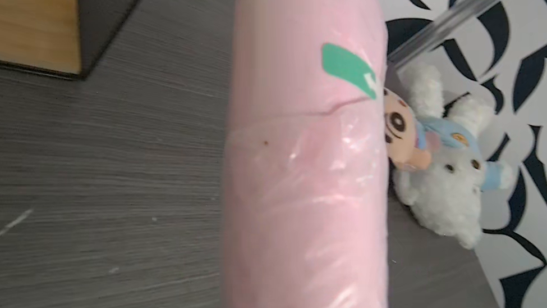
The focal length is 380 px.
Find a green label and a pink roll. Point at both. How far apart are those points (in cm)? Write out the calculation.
Green label: at (340, 62), depth ≈ 8.6 cm
Pink roll: at (292, 181), depth ≈ 7.4 cm
Gap in the image plane ≈ 2.6 cm
Depth gap = 8.6 − 7.4 = 1.2 cm
Straight-line distance = √(gap in the image plane² + depth gap²) = √(2.6² + 1.2²) = 2.9 cm
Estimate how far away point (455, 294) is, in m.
0.553
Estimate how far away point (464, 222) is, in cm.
53.2
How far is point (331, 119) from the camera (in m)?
0.079
